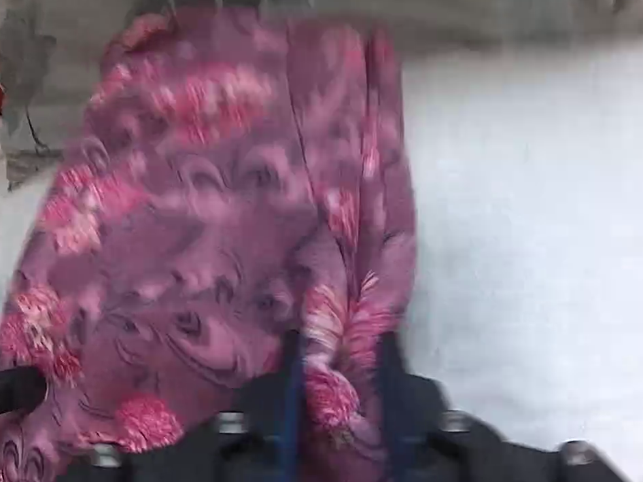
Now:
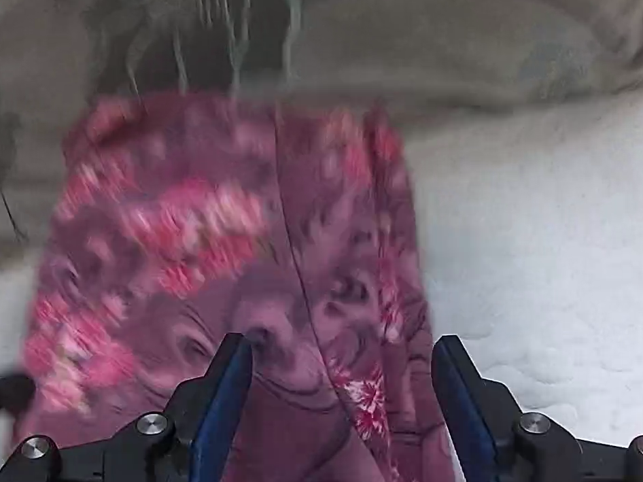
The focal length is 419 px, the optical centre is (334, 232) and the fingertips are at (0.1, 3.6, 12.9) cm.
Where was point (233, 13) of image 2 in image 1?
out of view
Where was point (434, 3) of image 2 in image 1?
out of view
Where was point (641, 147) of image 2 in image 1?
[611, 77]
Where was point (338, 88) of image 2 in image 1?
[350, 13]
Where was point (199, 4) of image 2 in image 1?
out of view
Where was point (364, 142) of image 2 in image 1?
[363, 44]
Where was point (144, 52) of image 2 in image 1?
out of view
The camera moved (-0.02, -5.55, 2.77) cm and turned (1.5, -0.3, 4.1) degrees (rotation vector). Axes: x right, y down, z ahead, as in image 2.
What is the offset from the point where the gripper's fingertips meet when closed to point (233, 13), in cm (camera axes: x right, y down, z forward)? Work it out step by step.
Match in image 1: out of view, so can't triangulate
Estimated depth: about 21.0 cm
Right of the camera: about -5.8 cm
Down from the camera: about -12.5 cm
From the fingertips = (right, down, depth) - fingertips = (-5.8, -12.5, 21.0) - (0.1, 3.6, 12.9) = (-5.9, -16.1, 8.1) cm
Would closing now pinch that exact spot? no
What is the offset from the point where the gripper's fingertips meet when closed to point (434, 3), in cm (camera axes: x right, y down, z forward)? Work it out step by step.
Match in image 1: out of view, so can't triangulate
Estimated depth: about 18.8 cm
Right of the camera: about 5.1 cm
Down from the camera: about -11.7 cm
From the fingertips = (right, down, depth) - fingertips = (5.1, -11.7, 18.8) - (0.1, 3.6, 12.9) = (5.0, -15.3, 5.9) cm
Would closing now pinch that exact spot? no
